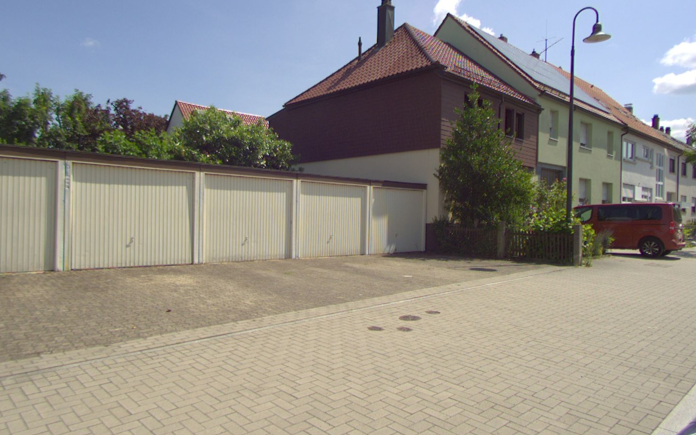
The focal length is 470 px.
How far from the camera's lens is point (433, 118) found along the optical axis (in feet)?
55.9

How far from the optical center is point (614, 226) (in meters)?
18.3

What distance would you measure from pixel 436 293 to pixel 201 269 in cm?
505

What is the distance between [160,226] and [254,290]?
384 centimetres

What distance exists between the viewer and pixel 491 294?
330 inches

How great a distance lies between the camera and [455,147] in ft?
53.6

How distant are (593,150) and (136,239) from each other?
24.8 meters

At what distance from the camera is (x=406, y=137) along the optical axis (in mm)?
17940

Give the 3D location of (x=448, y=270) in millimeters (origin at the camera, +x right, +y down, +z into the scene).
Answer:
(2336, 1197, 11410)

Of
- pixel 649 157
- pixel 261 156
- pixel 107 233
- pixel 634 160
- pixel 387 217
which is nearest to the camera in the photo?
pixel 107 233

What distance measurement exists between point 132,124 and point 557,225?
27695 millimetres

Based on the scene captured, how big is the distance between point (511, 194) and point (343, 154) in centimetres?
717

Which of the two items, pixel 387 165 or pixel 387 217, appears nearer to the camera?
pixel 387 217

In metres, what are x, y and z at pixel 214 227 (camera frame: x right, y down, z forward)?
(-3.31, 0.25, 11.36)

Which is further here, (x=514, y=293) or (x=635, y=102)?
(x=635, y=102)

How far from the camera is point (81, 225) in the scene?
9.16 meters

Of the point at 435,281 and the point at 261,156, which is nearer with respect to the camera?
the point at 435,281

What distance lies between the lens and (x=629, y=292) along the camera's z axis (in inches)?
366

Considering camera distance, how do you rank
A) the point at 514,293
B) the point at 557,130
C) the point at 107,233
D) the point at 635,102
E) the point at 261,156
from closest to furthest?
the point at 514,293 → the point at 107,233 → the point at 261,156 → the point at 557,130 → the point at 635,102

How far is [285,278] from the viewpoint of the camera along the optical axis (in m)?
9.31

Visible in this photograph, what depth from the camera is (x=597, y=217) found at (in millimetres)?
18744

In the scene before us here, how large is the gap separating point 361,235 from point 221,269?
19.0ft

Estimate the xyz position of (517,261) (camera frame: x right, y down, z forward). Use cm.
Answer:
(478, 121, 1400)
